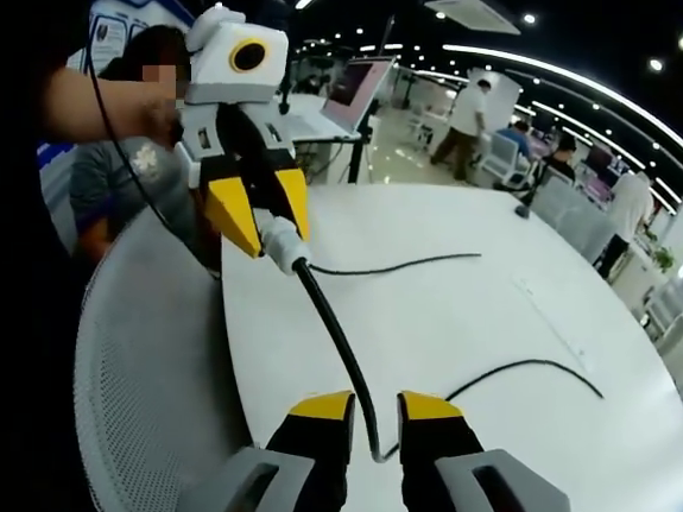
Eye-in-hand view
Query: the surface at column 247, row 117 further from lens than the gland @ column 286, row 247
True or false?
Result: True
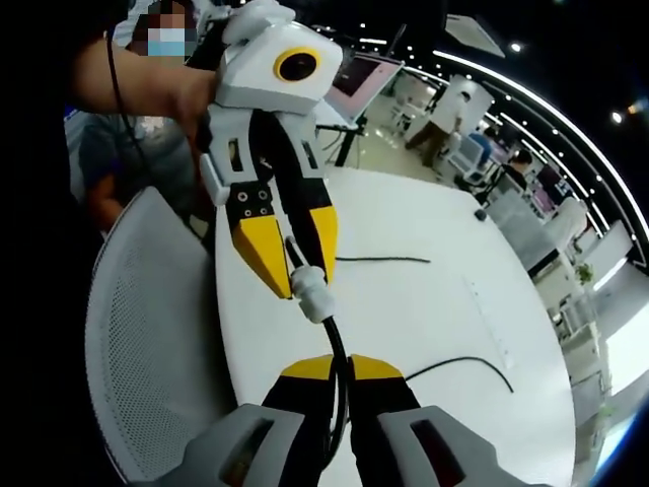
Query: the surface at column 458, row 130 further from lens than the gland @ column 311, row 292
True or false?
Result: True
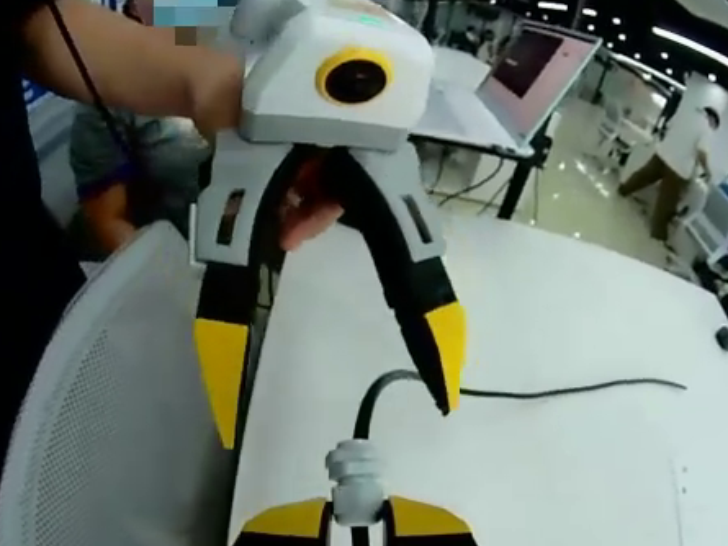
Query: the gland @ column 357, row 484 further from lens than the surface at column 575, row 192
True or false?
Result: False
